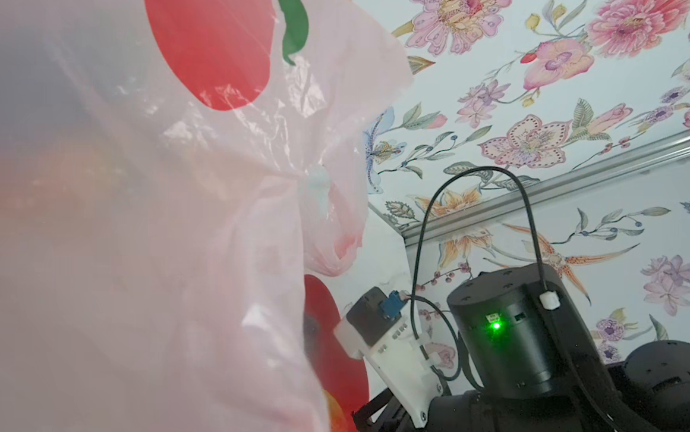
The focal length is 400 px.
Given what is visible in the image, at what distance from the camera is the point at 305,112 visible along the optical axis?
0.14m

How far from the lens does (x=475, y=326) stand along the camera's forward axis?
10.63 inches

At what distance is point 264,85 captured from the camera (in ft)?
0.42

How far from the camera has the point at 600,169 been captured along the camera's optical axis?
858mm

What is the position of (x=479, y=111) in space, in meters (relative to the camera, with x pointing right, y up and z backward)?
(0.228, 0.171, -0.716)

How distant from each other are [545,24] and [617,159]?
1.267 feet

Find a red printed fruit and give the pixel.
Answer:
(209,24)

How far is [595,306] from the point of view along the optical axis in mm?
805

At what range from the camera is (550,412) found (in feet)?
0.87

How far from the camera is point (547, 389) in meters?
0.26

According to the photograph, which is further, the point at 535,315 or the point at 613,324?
the point at 613,324

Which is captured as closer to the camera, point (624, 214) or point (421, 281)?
point (624, 214)

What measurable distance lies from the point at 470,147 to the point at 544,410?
1.927 ft

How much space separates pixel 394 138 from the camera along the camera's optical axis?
0.75 m

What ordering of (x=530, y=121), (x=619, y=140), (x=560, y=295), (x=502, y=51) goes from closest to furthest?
(x=560, y=295)
(x=502, y=51)
(x=530, y=121)
(x=619, y=140)

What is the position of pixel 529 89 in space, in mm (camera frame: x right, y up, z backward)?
(297, 196, -685)

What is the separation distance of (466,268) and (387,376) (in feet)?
2.19

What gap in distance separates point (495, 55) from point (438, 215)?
0.42 m
